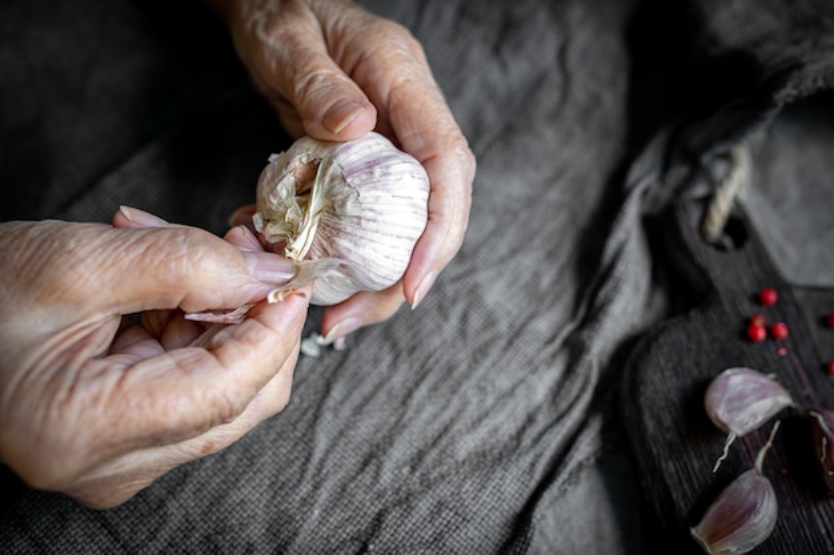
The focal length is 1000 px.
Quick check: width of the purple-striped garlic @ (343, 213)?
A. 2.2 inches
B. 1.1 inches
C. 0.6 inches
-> A. 2.2 inches
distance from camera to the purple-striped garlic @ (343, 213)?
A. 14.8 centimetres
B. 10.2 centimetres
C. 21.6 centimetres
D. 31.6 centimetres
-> D. 31.6 centimetres
